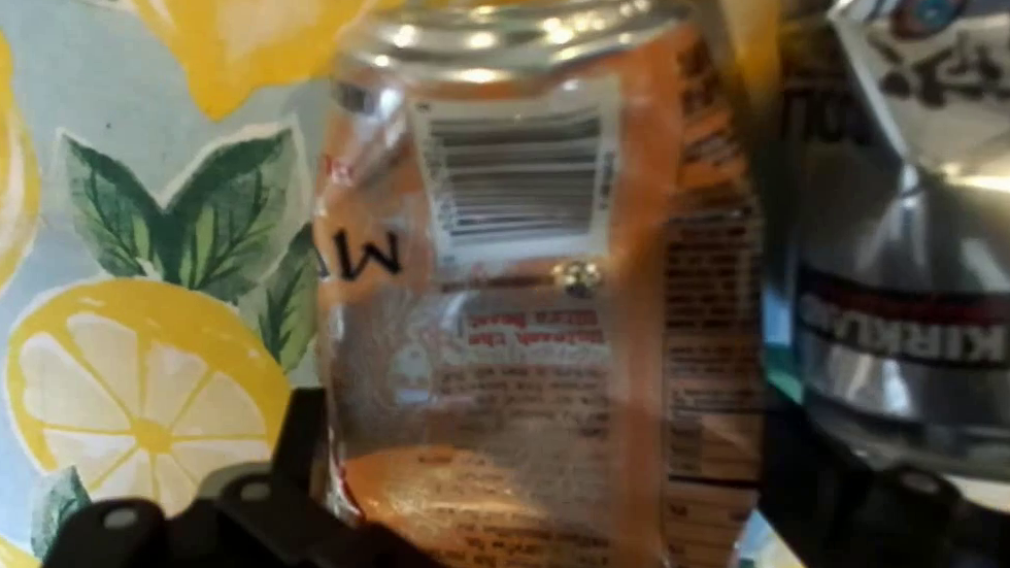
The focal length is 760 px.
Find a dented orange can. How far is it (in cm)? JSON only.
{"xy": [524, 357], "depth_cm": 13.7}
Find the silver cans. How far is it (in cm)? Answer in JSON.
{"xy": [945, 222], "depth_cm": 10.6}
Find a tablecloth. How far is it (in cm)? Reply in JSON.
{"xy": [140, 397], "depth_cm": 19.1}
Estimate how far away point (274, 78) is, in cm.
16.1
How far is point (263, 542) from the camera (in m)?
0.103
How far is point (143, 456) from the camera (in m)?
0.196
